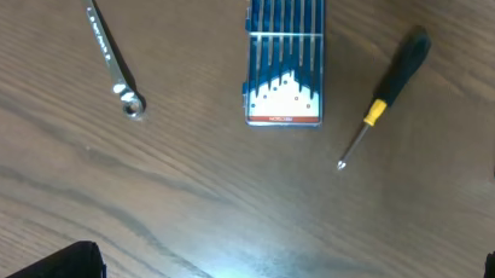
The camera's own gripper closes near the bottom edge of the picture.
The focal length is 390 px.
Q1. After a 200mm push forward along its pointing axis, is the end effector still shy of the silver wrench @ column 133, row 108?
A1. yes

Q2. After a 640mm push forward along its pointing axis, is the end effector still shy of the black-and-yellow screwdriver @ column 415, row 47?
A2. no

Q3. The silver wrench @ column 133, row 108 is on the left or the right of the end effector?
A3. Confirmed: left.

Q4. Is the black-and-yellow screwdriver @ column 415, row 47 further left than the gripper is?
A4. no

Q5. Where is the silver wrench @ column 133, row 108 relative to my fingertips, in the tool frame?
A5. Move the gripper 154mm left, 75mm down and 270mm forward.

